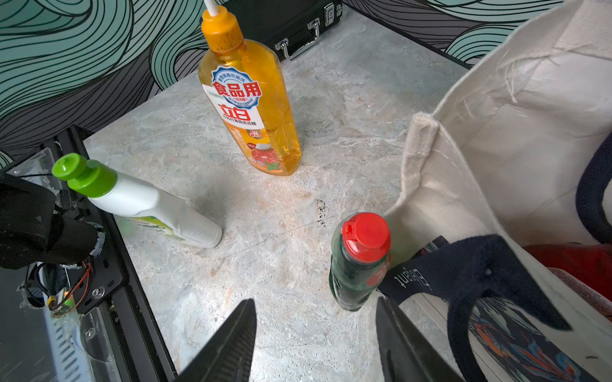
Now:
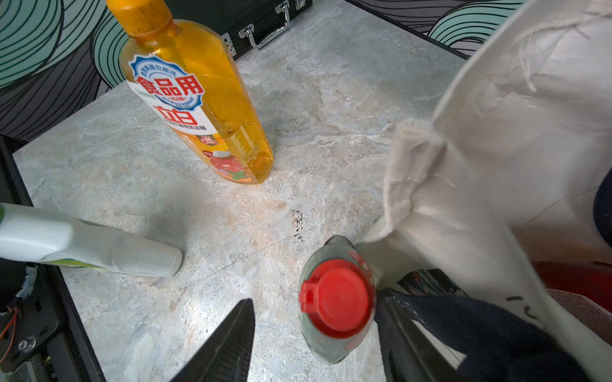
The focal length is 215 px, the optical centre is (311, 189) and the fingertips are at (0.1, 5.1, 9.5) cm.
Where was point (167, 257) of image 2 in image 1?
[211, 230]
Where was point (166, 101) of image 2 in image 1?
[230, 100]
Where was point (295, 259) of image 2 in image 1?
[318, 241]
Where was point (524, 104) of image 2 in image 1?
[517, 114]
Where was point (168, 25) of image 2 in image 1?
[240, 44]
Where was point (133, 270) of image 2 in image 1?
[188, 236]
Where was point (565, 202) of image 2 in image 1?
[556, 199]
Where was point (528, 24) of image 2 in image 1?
[511, 54]
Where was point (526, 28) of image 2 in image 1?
[509, 58]
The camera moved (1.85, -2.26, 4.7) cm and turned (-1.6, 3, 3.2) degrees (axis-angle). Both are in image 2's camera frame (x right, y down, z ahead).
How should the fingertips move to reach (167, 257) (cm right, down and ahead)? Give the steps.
Same point in image 1: (211, 230)
Lens distortion: small
Without the rotation = (211, 230) rotated by (1.6, -3, -3.2) degrees = (200, 231)
Shift in x = 200 − 167 = 33 px
Pixels from centre = 200 − 311 = -111 px
Depth = (focal length × move right − pixels from centre × move ahead) / shift = (215 × 1.85 − (-111) × 4.7) / 33 = (397.75 − (-521.7)) / 33 = 919.45 / 33 = 27.9 cm
Right of the camera ≈ -18.8 cm
Down from the camera ≈ 8.3 cm
Offset = (right, down, depth) − fingertips = (-18.8, 8.3, 27.9) − (0.1, 5.1, 9.5) = (-18.9, 3.2, 18.4) cm
Between the fingers? no
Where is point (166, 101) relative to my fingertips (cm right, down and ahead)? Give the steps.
Same point in image 1: (230, 100)
Lens distortion: small
Without the rotation = (230, 100) rotated by (1.6, -3, -3.2) degrees = (211, 96)
Shift in x = 211 − 166 = 45 px
Pixels from centre = 211 − 311 = -100 px
Depth = (focal length × move right − pixels from centre × move ahead) / shift = (215 × 1.85 − (-100) × 4.7) / 45 = (397.75 − (-470)) / 45 = 867.75 / 45 = 19.3 cm
Right of the camera ≈ -13.1 cm
Down from the camera ≈ -7.4 cm
Offset = (right, down, depth) − fingertips = (-13.1, -7.4, 19.3) − (0.1, 5.1, 9.5) = (-13.2, -12.5, 9.8) cm
Between the fingers? no
